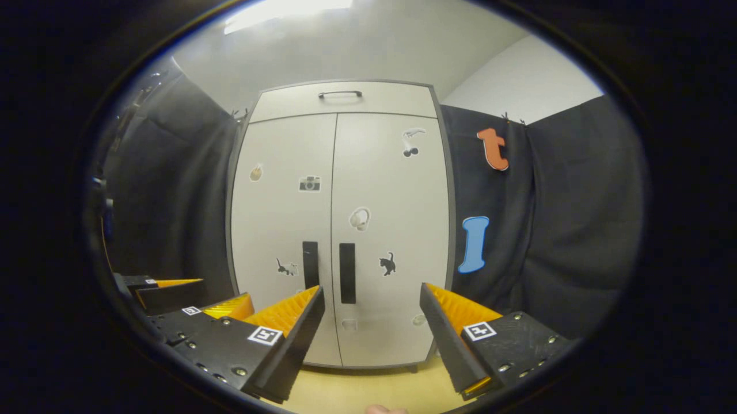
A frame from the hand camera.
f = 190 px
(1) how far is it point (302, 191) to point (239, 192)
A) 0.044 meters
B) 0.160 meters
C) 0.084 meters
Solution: B)
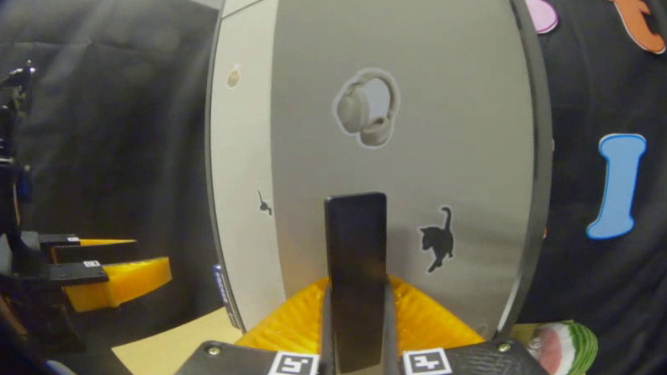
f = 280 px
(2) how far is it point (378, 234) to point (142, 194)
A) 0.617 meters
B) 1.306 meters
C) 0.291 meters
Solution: A)
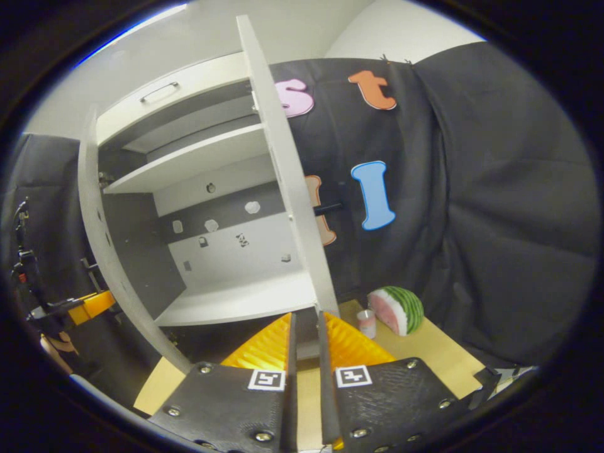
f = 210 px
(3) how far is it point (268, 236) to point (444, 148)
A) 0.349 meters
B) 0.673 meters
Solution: B)
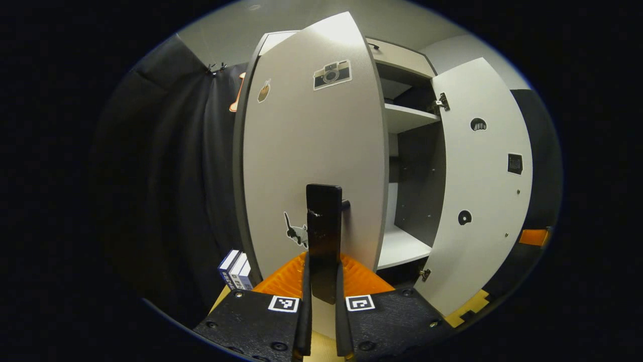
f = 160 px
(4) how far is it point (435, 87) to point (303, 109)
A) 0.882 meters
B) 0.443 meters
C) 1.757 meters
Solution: B)
